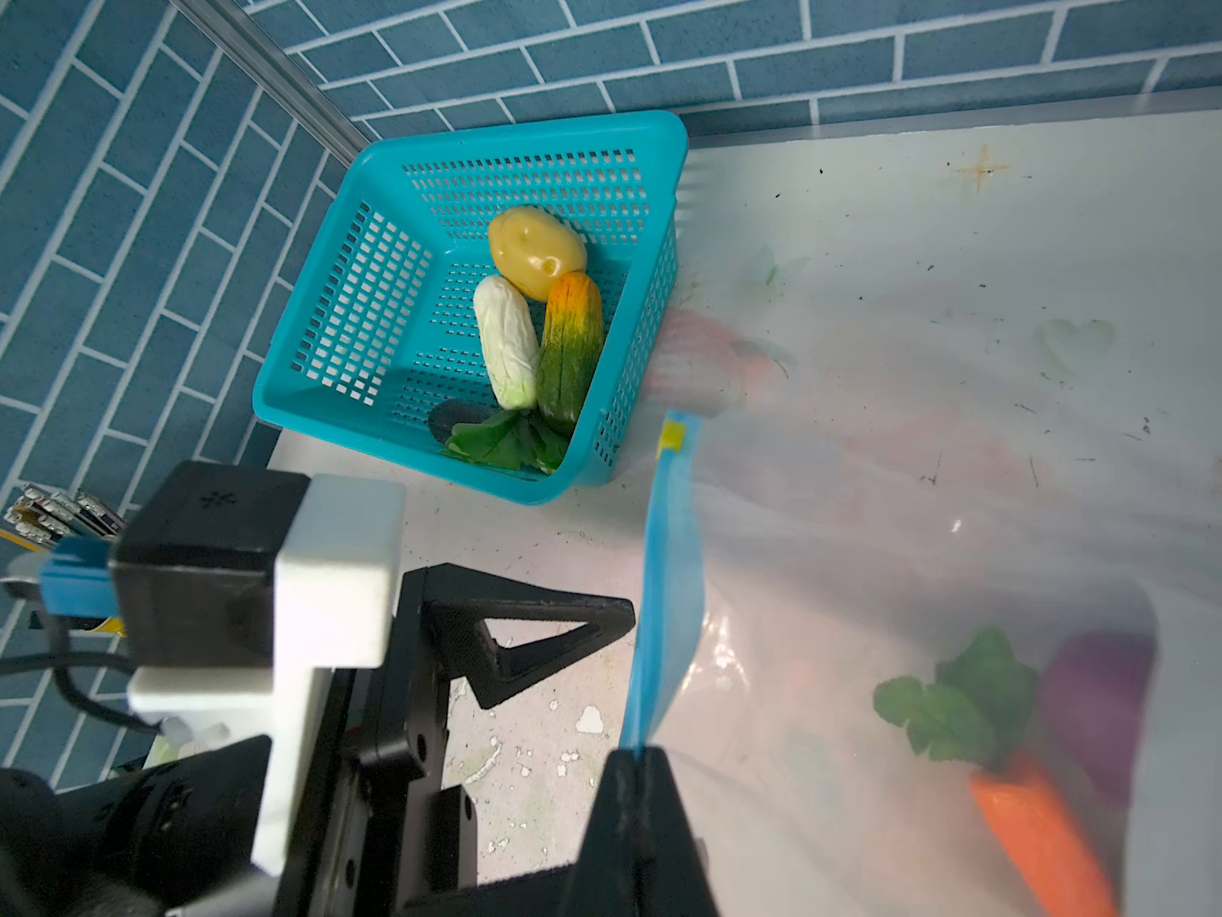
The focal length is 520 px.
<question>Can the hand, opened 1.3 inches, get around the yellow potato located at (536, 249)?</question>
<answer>no</answer>
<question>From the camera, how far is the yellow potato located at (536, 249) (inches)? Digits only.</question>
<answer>16.2</answer>
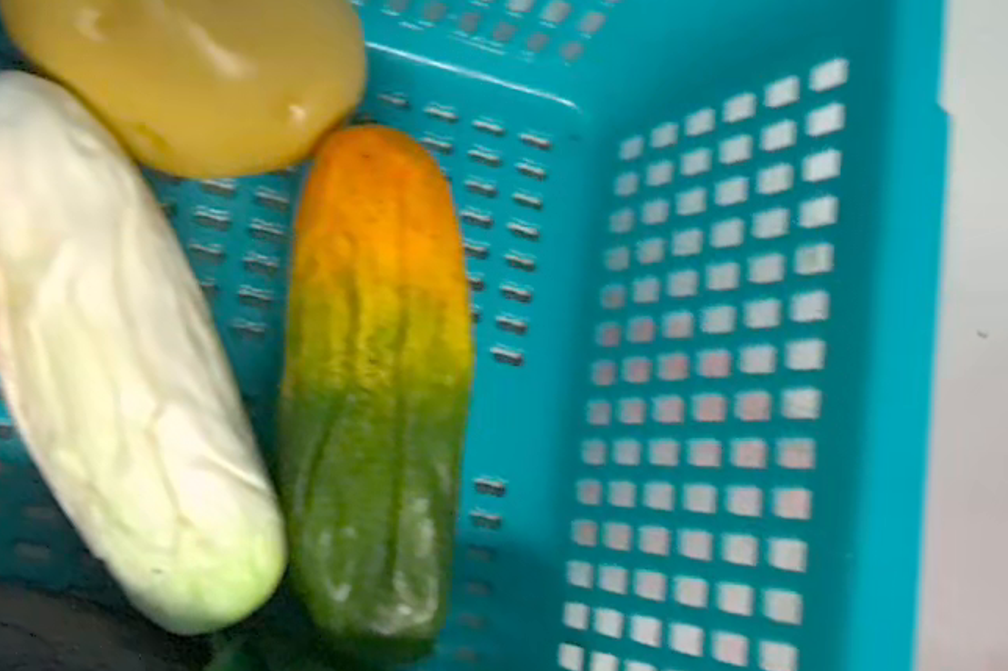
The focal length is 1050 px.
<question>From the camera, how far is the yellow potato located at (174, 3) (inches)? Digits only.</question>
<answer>9.3</answer>
